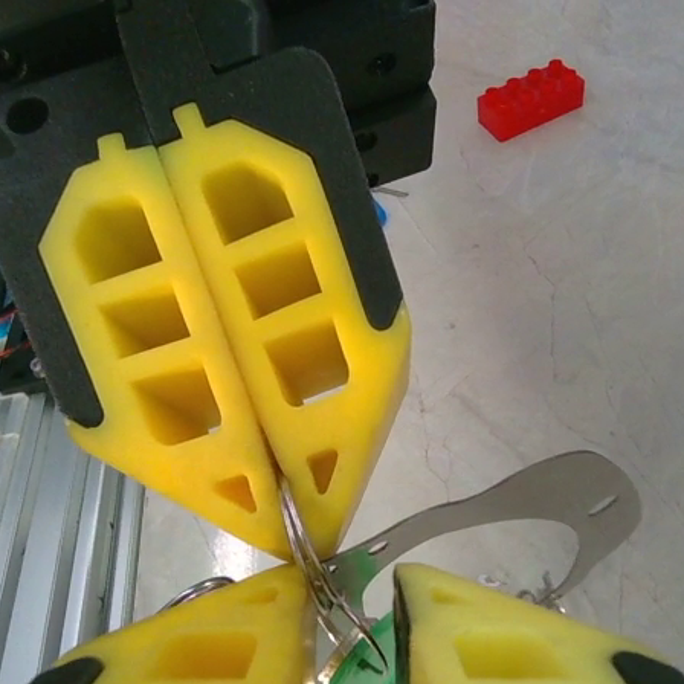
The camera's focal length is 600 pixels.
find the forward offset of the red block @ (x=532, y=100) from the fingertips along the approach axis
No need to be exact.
about 0.36 m

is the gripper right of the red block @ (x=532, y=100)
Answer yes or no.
no

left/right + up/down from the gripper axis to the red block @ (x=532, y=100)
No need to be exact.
0.12 m to the right and 0.06 m up

